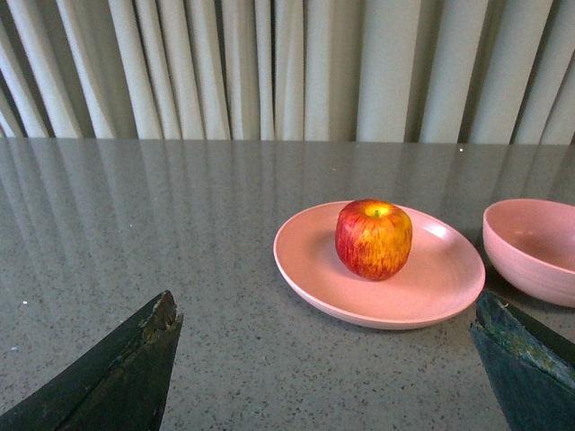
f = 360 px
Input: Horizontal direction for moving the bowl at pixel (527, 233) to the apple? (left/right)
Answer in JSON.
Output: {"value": "left"}
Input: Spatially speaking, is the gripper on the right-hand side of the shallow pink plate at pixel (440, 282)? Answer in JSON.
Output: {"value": false}
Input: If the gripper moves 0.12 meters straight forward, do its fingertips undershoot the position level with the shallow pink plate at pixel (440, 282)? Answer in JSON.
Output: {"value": true}
